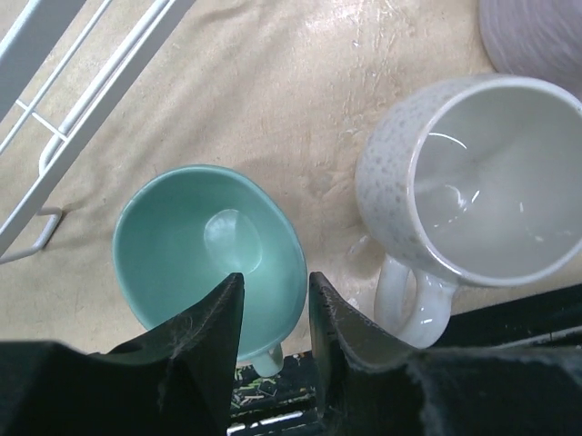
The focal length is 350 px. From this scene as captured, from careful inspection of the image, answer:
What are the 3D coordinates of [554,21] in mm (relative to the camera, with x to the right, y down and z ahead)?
(114, -88, 154)

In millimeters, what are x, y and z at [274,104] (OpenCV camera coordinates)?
(-13, -70, 210)

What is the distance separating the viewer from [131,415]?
2.12 inches

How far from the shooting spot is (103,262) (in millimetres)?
224

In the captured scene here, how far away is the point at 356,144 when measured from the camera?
0.213 metres

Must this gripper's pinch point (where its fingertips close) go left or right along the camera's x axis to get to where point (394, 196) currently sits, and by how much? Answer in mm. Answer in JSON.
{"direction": "right", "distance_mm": 46}

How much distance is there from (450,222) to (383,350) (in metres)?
0.169

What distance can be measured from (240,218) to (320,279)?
3.67 inches

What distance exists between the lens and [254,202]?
178 mm

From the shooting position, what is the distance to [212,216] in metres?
0.212

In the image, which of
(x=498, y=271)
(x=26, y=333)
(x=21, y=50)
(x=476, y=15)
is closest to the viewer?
(x=21, y=50)

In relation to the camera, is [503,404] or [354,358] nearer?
[503,404]

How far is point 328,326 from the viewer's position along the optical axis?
9.0 cm

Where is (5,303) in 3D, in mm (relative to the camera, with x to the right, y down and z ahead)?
(-190, 54, 228)

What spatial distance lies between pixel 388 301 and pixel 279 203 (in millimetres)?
85

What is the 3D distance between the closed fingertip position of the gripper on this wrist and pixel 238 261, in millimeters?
75

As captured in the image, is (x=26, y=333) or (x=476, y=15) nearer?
(x=476, y=15)

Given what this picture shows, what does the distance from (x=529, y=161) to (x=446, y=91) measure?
6.2 cm

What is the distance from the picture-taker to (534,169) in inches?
6.23

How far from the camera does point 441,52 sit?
0.205 m

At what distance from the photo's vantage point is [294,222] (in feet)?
0.721

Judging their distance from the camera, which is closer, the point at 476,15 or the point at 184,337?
the point at 184,337

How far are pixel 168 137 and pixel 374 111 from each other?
0.408 feet

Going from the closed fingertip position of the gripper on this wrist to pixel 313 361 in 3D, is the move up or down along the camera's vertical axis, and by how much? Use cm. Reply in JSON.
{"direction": "down", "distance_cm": 6.9}

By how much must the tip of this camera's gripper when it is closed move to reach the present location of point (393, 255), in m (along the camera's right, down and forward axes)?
(0.054, -0.008, 0.020)

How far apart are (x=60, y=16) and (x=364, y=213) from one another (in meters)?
0.138

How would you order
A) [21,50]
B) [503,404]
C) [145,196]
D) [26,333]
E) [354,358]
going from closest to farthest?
1. [503,404]
2. [354,358]
3. [21,50]
4. [145,196]
5. [26,333]
